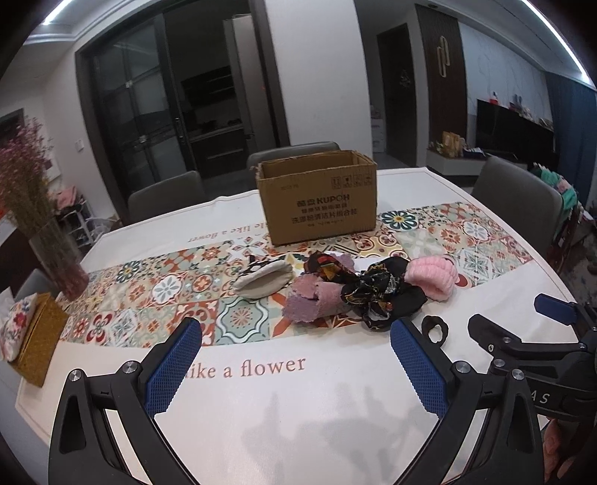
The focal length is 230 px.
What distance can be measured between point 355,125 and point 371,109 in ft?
8.27

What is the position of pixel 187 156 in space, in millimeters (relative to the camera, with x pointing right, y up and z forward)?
(-824, 739, 1485)

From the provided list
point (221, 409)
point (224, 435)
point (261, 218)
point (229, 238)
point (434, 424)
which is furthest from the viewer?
point (261, 218)

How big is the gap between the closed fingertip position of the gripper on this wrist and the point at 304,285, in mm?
236

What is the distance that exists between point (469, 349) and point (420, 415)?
12.4cm

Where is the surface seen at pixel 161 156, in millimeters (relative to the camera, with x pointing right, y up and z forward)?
(-1070, 771, 1473)

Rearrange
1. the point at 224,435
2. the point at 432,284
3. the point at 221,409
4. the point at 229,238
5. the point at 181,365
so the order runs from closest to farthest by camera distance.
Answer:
the point at 181,365 → the point at 224,435 → the point at 221,409 → the point at 432,284 → the point at 229,238

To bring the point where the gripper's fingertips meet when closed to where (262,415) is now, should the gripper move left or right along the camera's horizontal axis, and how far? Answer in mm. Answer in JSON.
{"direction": "left", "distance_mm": 41}

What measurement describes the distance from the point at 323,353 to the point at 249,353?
0.11 m

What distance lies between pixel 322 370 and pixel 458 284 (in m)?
0.28

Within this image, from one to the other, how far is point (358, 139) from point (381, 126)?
7.727ft

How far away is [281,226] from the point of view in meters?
0.47

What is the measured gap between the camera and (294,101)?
1.28m

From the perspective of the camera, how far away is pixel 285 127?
138.6 centimetres

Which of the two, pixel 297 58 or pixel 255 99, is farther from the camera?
pixel 255 99

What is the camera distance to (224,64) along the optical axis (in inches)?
96.56

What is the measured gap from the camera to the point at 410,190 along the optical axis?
640 millimetres

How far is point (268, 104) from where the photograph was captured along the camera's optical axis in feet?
4.50

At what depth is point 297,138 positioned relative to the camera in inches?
56.88

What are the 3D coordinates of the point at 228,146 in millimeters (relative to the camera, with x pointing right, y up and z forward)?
(-1046, 1649, 3157)

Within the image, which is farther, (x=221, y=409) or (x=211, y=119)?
(x=211, y=119)

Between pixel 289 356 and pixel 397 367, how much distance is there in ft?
0.49

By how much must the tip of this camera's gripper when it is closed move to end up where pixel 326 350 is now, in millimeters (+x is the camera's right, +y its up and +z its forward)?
(42, -99, 165)

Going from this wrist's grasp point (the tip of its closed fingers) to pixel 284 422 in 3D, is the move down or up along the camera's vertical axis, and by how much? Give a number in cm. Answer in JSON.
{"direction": "down", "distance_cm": 16.8}

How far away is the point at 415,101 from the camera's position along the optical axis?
2184mm

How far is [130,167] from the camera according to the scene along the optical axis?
1466 mm

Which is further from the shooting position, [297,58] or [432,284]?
[297,58]
